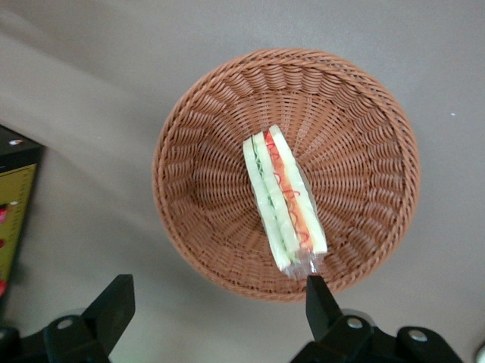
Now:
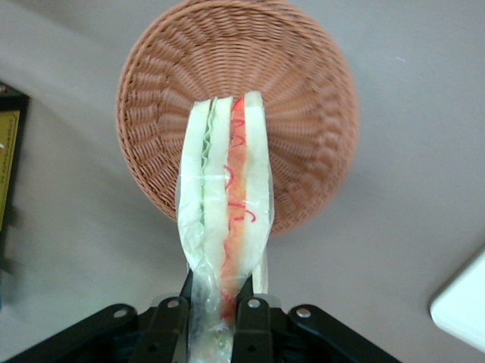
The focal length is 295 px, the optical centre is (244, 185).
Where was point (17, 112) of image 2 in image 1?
[33, 165]
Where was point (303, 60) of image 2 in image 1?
[356, 115]
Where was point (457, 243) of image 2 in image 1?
out of view
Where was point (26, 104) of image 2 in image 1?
[40, 154]
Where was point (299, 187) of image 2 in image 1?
[348, 242]
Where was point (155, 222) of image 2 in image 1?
[184, 277]
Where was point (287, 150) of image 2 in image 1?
[334, 204]
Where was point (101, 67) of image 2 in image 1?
[131, 117]
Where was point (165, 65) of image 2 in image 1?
[206, 118]
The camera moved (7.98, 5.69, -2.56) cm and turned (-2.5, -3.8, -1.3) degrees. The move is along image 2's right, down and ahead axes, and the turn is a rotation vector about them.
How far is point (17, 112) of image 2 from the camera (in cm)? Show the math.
Match in image 1: (33, 165)
Lens distortion: small
With the camera's turn undone = (33, 165) rotated by (2.5, 3.8, 1.3) degrees = (61, 149)
Parallax in x = 61 - 17 = 44 px
Pixels from centre = 61 - 244 = -183 px
Depth = (focal length · move right - pixels from centre · move ahead) / parallax = (295 · 7.98 - (-183) · (-2.56)) / 44 = (2354.1 - 468.48) / 44 = 1885.62 / 44 = 42.9 cm
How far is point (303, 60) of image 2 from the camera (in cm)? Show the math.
Match in image 1: (356, 115)
Lens distortion: small
With the camera's turn undone = (356, 115) rotated by (2.5, 3.8, 1.3) degrees = (382, 102)
Parallax in x = 382 - 303 = 79 px
Pixels from centre = 382 - 244 = 138 px
Depth = (focal length · move right - pixels from centre · move ahead) / parallax = (295 · 7.98 - 138 · (-2.56)) / 79 = (2354.1 - (-353.28)) / 79 = 2707.38 / 79 = 34.3 cm
